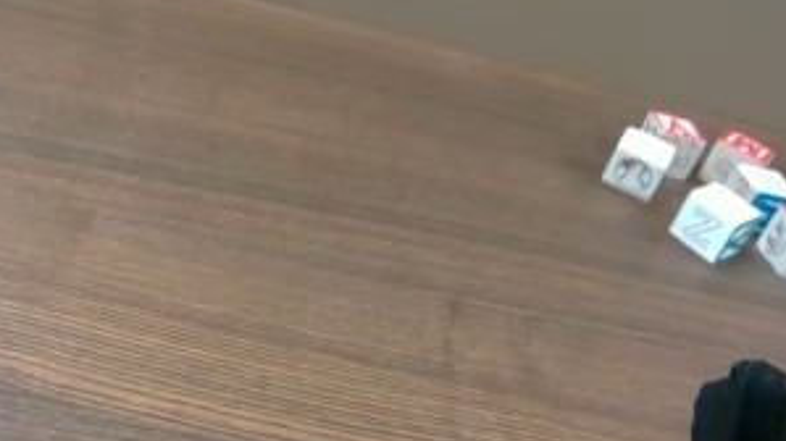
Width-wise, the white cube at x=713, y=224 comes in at 38 millimetres.
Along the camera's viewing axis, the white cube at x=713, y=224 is 464 millimetres out.
